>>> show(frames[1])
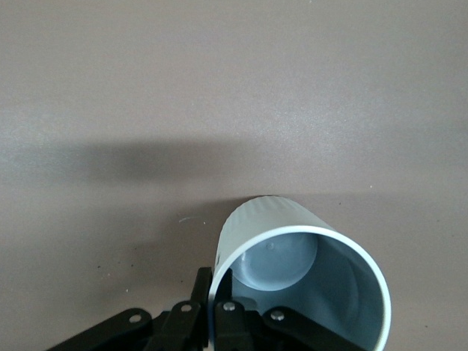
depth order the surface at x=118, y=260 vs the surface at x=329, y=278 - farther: surface at x=118, y=260
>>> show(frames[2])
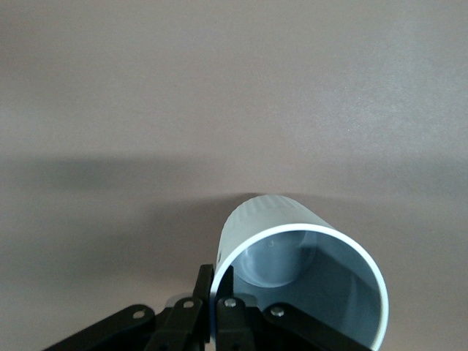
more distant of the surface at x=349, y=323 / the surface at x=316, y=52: surface at x=316, y=52
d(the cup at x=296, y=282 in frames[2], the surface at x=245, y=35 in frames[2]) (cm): 19.4
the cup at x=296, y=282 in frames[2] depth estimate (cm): 21.4
